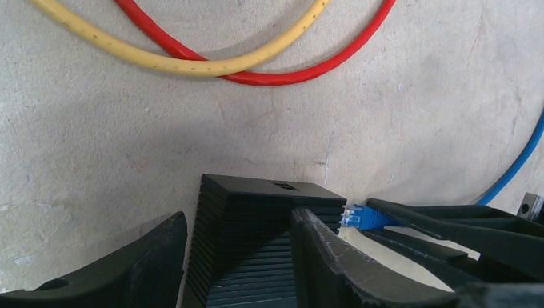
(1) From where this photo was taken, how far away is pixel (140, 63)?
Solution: 12.6 cm
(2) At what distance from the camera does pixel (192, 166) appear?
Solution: 15.3 cm
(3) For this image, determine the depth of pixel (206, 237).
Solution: 14.3 cm
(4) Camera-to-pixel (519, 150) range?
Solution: 31.0 cm
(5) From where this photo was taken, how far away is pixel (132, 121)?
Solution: 13.7 cm
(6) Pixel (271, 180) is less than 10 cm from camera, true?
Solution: no
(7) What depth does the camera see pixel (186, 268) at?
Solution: 15.5 cm
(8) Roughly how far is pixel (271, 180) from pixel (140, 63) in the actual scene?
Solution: 8.5 cm
